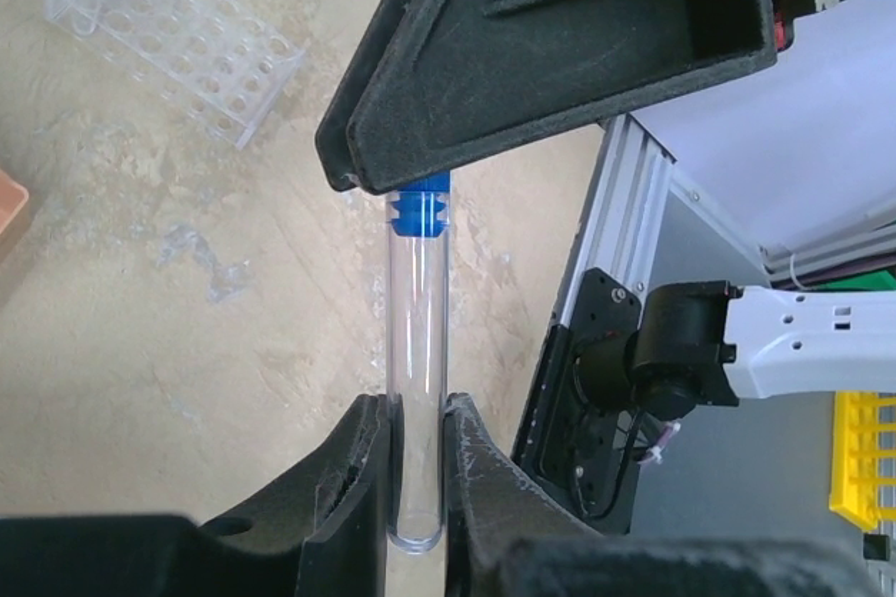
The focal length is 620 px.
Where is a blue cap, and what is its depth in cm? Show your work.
Pixel: (419, 204)
Opposite edges: (418, 235), (421, 178)
Apparent span = sqrt((421 - 418)^2 + (235 - 178)^2) = 57 px
Real span ≈ 1.1 cm
Depth = focal length * real span / apparent span = 620 * 1.1 / 57 = 12.0 cm
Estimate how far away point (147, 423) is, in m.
0.341
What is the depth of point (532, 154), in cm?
56.9
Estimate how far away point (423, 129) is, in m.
0.108
